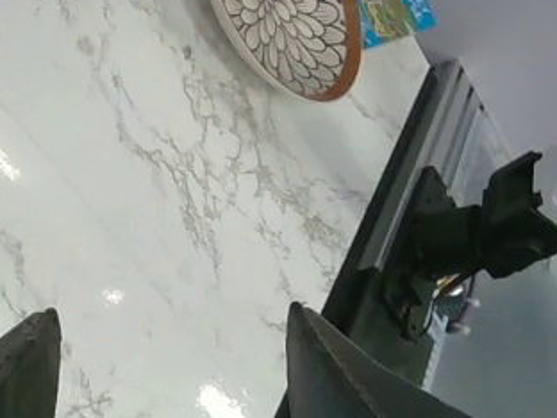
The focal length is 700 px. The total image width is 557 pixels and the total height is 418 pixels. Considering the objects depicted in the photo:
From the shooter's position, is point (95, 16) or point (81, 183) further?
point (95, 16)

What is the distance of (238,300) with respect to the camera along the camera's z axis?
502mm

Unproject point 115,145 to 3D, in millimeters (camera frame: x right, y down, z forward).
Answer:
(-105, -40, 440)

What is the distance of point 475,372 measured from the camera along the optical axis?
765 mm

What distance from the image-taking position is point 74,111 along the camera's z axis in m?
0.420

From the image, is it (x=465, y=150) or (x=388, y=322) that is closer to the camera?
(x=388, y=322)

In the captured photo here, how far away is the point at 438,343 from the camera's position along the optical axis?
713 mm

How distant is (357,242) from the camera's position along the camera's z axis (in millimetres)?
652

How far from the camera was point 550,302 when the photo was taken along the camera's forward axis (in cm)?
98.4

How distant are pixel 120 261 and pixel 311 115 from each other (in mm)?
269

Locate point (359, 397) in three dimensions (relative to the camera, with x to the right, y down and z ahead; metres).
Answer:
(0.011, 0.025, 0.095)

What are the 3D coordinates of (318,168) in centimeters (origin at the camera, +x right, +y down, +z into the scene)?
(3.3, -3.4, 62.1)

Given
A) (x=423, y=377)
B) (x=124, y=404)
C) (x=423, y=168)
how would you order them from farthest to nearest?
(x=423, y=168) > (x=423, y=377) > (x=124, y=404)

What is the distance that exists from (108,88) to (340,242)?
26.4cm

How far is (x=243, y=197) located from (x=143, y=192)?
0.101m

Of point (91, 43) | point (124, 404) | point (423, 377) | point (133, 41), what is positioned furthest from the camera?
point (423, 377)

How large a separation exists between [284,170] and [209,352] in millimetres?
179

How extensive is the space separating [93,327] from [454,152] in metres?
0.563

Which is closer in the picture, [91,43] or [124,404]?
[124,404]

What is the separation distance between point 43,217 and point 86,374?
0.093 meters

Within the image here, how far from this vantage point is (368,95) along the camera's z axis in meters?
0.722

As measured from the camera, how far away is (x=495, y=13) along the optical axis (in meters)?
0.877

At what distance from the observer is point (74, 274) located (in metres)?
0.394
